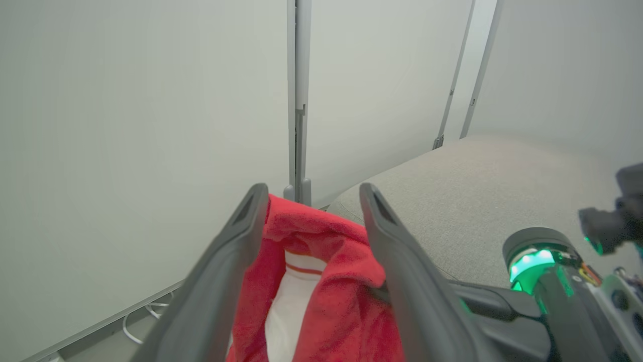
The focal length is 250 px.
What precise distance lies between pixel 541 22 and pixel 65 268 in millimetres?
1706

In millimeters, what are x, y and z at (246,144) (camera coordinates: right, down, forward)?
(-200, -77, 658)

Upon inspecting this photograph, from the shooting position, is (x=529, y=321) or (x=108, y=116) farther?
(x=108, y=116)

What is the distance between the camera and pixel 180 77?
0.497 m

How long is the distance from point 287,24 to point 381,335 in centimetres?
69.0

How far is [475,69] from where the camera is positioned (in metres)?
1.222

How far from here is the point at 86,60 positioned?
0.390 metres

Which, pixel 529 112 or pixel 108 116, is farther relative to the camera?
pixel 529 112

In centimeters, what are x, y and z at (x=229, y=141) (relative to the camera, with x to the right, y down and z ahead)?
(-23.4, -7.9, 62.1)

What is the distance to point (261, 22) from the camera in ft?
1.884

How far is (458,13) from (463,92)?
0.382 meters

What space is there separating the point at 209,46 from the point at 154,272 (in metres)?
0.556

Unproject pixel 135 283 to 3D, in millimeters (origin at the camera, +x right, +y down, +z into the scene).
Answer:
(-450, 267, 574)

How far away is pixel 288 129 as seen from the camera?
0.739 metres

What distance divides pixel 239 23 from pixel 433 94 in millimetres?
1061

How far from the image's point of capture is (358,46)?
0.802m

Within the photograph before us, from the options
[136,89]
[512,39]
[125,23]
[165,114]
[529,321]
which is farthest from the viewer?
[512,39]

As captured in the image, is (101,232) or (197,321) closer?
(197,321)

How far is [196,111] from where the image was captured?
1.778 feet

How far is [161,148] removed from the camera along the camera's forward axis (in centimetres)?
51.8

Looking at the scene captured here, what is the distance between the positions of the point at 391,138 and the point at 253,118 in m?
0.723

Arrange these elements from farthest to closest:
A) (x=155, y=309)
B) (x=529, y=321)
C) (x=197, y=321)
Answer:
(x=155, y=309) > (x=529, y=321) > (x=197, y=321)

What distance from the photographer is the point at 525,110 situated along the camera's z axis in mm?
1094
